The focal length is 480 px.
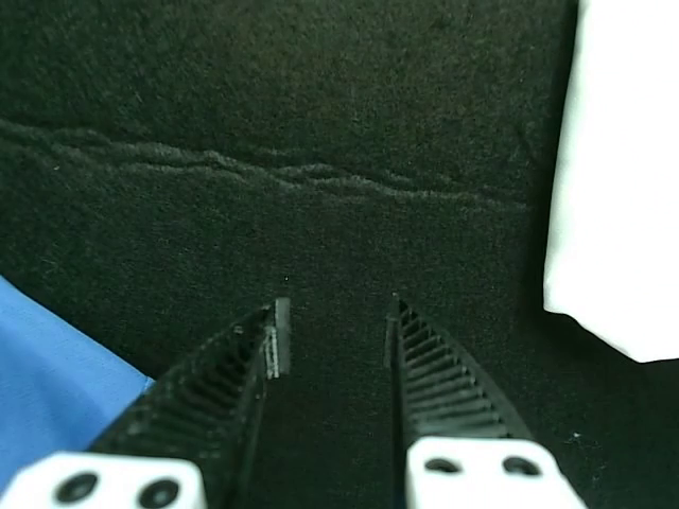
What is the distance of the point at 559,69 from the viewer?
0.615 feet

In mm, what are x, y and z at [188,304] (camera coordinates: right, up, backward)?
(-60, -25, -208)

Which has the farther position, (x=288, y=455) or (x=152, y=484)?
(x=288, y=455)

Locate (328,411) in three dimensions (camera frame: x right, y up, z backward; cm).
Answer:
(0.0, -7.6, -22.3)

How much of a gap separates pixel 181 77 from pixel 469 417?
0.519 ft

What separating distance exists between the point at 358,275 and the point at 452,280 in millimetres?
41

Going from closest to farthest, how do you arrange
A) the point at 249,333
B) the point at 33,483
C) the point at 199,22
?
1. the point at 33,483
2. the point at 249,333
3. the point at 199,22

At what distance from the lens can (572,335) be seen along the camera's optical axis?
216mm

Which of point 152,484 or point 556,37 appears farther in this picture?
point 556,37

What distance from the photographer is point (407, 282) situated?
208mm

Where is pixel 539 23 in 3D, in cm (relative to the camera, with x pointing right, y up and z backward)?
(8.0, 8.5, -18.4)

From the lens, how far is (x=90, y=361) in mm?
206

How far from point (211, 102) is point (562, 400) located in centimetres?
20.2

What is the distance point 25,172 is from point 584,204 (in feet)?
0.726

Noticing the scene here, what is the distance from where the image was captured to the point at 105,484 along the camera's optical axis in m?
0.070

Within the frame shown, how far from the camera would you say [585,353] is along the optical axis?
8.60 inches

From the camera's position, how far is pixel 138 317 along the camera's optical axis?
0.210 meters

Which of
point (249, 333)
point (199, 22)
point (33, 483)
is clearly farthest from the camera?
point (199, 22)

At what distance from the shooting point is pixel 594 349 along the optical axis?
8.59 inches

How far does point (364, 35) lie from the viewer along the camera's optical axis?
0.606 ft

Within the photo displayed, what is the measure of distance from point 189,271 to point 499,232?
0.132 m

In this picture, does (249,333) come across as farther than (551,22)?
No

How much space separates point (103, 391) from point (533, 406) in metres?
0.192
